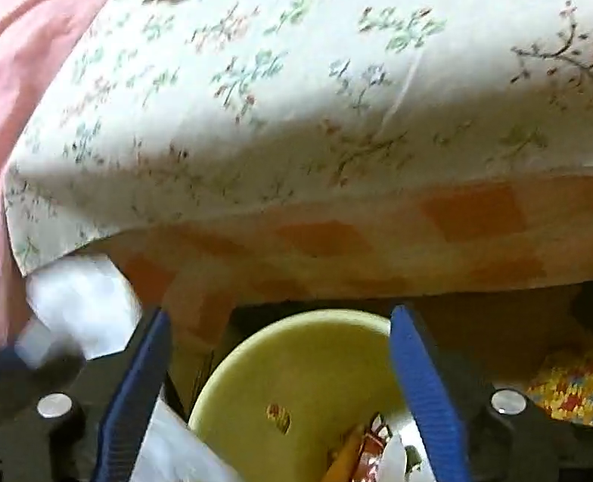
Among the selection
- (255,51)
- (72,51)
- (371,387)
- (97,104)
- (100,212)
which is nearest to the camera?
(255,51)

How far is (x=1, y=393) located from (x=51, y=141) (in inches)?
8.97

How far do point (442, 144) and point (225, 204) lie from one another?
0.138m

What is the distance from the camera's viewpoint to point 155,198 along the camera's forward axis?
292 millimetres

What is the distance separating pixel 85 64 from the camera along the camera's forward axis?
35.1 cm

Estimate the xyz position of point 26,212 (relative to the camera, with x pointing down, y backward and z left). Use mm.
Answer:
(-20, -336, 220)

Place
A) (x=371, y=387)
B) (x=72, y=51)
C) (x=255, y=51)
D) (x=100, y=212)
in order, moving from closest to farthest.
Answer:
(x=255, y=51)
(x=100, y=212)
(x=72, y=51)
(x=371, y=387)

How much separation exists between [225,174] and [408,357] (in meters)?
0.174

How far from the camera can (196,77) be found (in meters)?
0.247

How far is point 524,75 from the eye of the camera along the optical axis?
0.161 meters

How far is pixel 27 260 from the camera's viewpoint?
33.0 centimetres

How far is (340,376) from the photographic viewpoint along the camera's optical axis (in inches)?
17.45

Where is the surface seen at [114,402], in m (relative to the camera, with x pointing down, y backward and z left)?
(0.031, -0.080, 0.034)

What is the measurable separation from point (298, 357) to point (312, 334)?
0.041m

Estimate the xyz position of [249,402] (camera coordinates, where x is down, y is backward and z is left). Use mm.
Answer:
(140, -386, 39)

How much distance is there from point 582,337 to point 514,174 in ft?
1.157

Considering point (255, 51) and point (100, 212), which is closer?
point (255, 51)

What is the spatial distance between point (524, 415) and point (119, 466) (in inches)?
2.87

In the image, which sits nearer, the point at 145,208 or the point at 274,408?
the point at 145,208

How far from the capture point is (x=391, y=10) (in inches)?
7.89

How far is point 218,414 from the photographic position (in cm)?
35.7

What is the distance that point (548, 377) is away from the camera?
1.364 feet

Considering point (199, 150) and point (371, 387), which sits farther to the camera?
point (371, 387)
